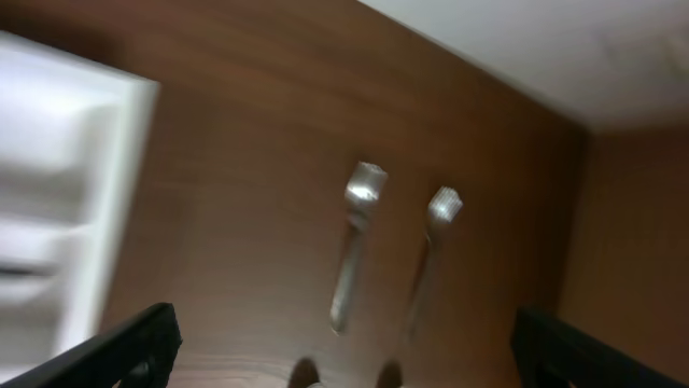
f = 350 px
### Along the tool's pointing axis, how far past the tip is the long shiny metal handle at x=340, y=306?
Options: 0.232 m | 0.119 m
0.232 m

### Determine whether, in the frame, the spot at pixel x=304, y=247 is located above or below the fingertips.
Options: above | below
above

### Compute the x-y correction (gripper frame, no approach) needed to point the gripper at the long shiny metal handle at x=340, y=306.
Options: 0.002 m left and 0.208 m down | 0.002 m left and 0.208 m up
0.002 m left and 0.208 m down

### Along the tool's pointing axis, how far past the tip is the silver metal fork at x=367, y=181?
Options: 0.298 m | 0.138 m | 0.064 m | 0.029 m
0.298 m

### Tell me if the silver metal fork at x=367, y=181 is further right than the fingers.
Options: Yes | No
Yes

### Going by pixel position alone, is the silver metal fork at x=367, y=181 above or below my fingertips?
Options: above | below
above

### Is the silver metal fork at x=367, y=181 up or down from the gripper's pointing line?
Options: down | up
down

